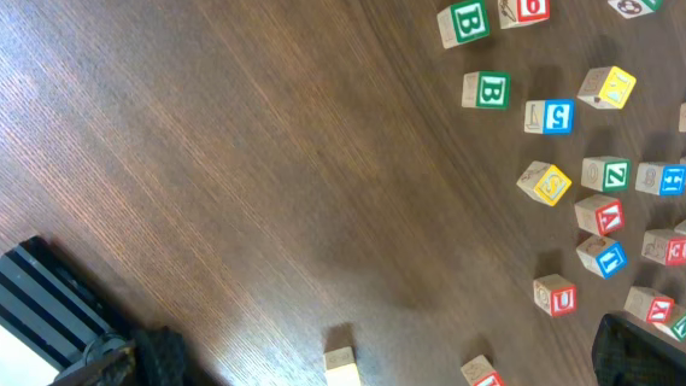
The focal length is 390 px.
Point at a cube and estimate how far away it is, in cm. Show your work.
Location: (463, 19)
Opposite edges: (441, 29), (486, 16)
Apparent span = √((486 − 441)² + (29 − 16)²) = 47 px
Actual span ≈ 3.8 cm
Depth = focal length × actual span / apparent span = 390 × 3.8 / 47 = 31.5 cm
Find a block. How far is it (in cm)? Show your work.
Location: (608, 85)
Opposite edges: (586, 77), (627, 97)
Apparent span = √((627 − 586)² + (97 − 77)²) = 46 px
Actual span ≈ 4.2 cm
Depth = focal length × actual span / apparent span = 390 × 4.2 / 46 = 35.6 cm
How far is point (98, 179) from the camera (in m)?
0.318
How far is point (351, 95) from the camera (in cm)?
34.3
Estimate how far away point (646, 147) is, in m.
0.419
